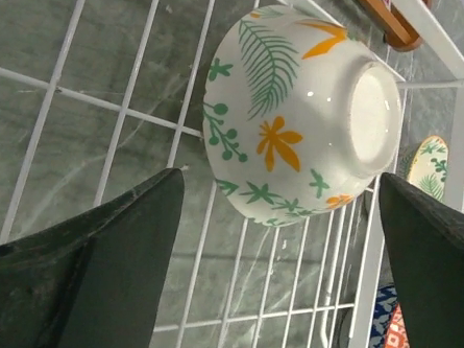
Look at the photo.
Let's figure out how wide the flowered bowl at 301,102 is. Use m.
approx. 0.096 m
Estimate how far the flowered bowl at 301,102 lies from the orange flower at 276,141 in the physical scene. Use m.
approx. 0.020 m
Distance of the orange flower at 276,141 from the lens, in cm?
approx. 17.5 cm
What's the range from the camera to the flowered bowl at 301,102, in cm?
approx. 17.3 cm
